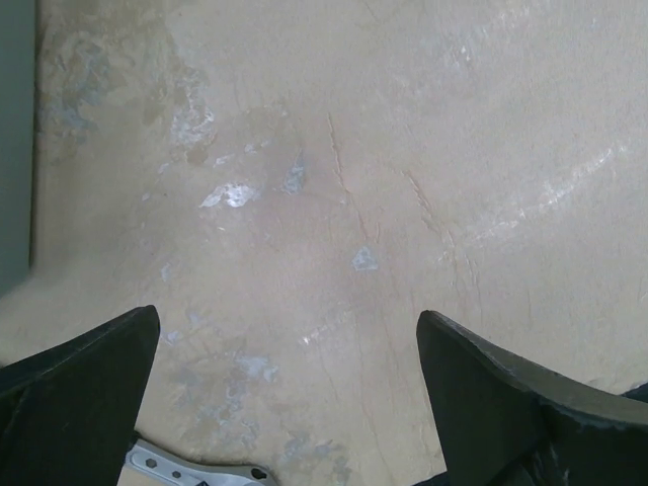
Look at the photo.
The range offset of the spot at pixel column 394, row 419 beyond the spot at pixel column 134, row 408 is 19.8cm.
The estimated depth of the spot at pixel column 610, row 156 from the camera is 27.3cm.
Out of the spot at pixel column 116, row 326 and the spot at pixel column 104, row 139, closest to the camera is the spot at pixel column 116, row 326.
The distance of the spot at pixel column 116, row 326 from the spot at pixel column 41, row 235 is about 21.8cm.
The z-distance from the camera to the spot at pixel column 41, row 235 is 28.6cm.
